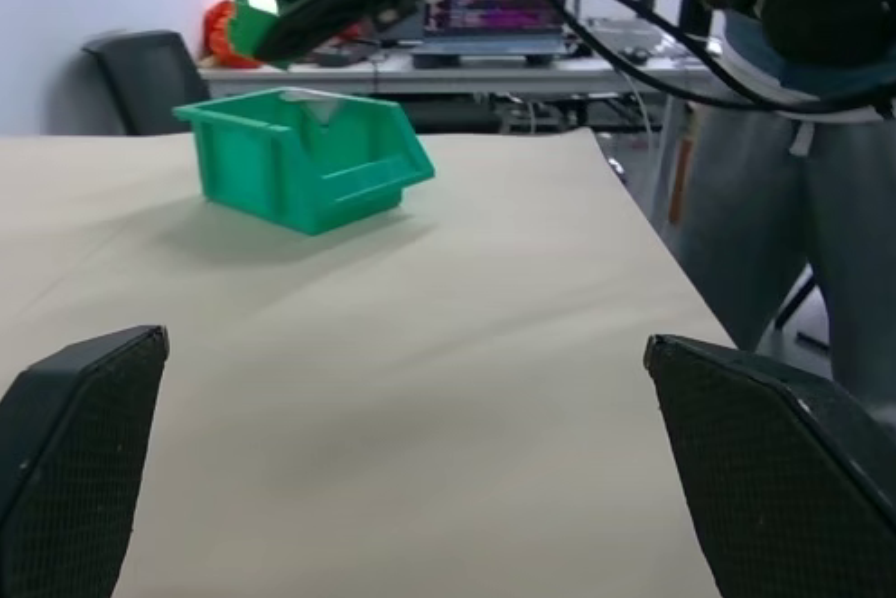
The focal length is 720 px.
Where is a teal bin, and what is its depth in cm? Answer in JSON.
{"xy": [327, 140], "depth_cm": 60.2}
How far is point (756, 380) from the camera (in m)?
0.077
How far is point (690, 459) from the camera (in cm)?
9.1
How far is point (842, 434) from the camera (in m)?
0.068
